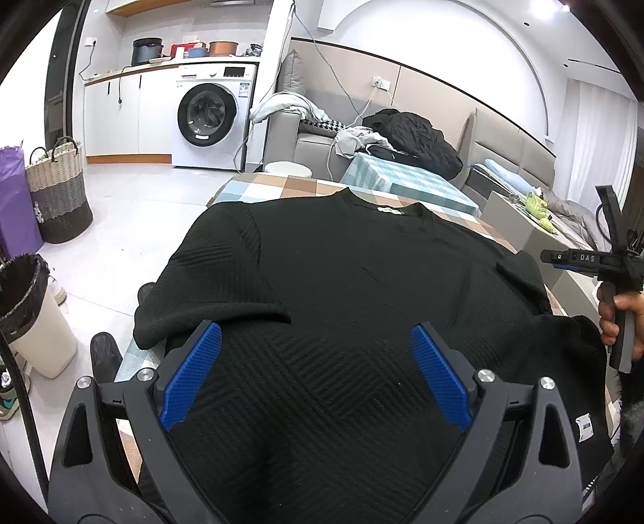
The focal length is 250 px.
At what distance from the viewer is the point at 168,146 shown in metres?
2.01

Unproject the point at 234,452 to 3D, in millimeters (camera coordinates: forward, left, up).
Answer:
(126, 55, -138)

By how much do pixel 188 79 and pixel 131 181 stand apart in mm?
1059

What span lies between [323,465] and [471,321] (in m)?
0.26

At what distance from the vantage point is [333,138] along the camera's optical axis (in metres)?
2.00

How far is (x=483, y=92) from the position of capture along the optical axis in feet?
7.04

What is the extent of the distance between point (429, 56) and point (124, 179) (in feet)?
11.80

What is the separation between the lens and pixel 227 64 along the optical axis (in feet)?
5.24

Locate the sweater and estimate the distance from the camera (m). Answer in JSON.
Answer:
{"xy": [362, 290], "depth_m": 0.304}

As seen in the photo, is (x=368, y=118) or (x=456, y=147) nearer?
(x=368, y=118)

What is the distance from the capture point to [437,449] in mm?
144

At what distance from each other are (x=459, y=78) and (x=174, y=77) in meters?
3.25

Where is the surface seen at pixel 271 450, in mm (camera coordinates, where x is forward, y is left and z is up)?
(135, 29, -139)

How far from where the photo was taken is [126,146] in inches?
76.75

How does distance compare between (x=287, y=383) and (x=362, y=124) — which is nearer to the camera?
(x=287, y=383)

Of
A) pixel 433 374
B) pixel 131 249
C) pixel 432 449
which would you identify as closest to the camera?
pixel 433 374

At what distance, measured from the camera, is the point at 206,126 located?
1.93 metres

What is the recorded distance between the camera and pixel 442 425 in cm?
16.4
